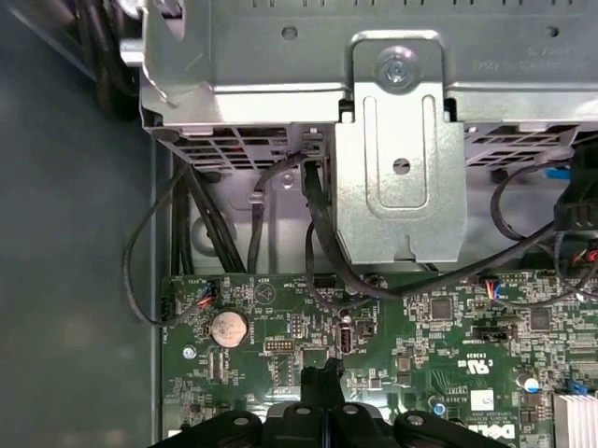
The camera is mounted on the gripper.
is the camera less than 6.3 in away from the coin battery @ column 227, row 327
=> no
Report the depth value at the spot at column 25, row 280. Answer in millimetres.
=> around 110 mm
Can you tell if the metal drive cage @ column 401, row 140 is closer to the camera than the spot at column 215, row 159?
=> yes
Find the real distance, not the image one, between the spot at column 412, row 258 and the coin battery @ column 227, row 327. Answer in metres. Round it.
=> around 0.12 m
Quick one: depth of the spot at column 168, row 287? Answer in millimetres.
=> around 215 mm
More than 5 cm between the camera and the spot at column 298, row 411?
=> yes
